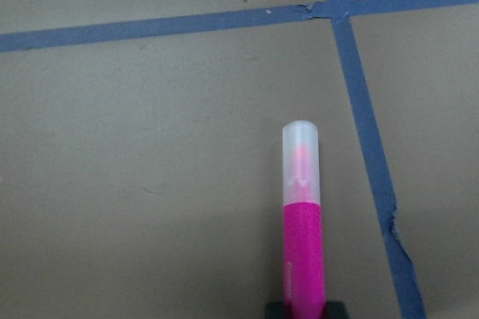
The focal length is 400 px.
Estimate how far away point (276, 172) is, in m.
0.17
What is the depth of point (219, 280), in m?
0.16
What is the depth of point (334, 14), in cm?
20.1
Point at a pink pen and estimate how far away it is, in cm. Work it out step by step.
Position in the image: (303, 245)
Endpoints: (284, 257), (321, 255)
Size in pixels = sqrt((321 - 284)^2 + (257 - 255)^2) = 37 px
Real size: about 1.4 cm
Distance from the camera = focal length * real size / size in pixels = 400 * 1.4 / 37 = 15.1 cm
